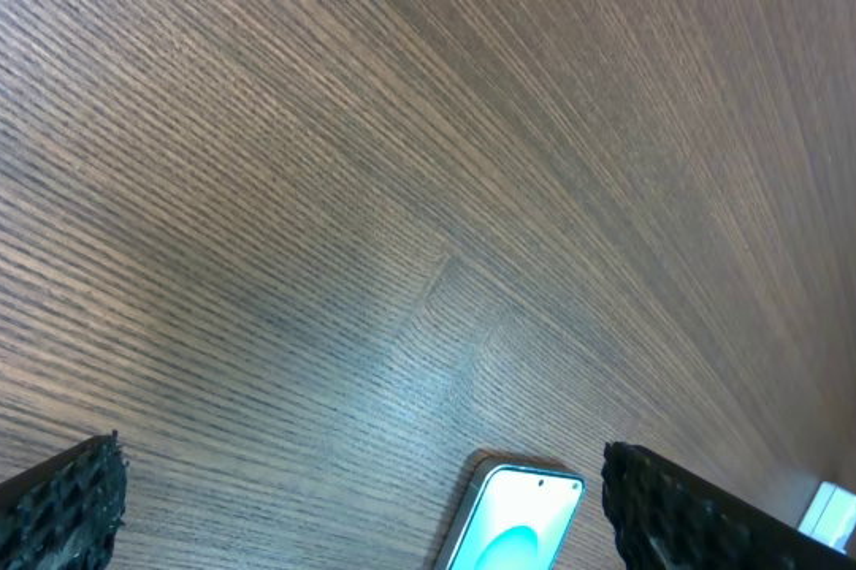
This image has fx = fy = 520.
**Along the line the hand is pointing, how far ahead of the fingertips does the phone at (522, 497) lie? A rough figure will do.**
3 inches

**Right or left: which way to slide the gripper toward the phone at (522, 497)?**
right

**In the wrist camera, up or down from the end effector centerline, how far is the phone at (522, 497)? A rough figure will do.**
down: 4 inches

